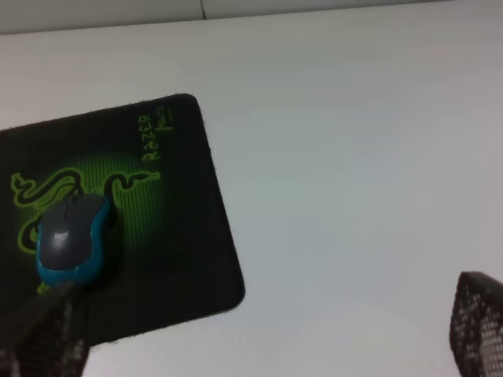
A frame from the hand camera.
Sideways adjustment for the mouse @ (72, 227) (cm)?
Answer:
15.1 centimetres to the left
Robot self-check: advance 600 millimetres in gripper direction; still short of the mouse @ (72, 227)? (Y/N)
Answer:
N
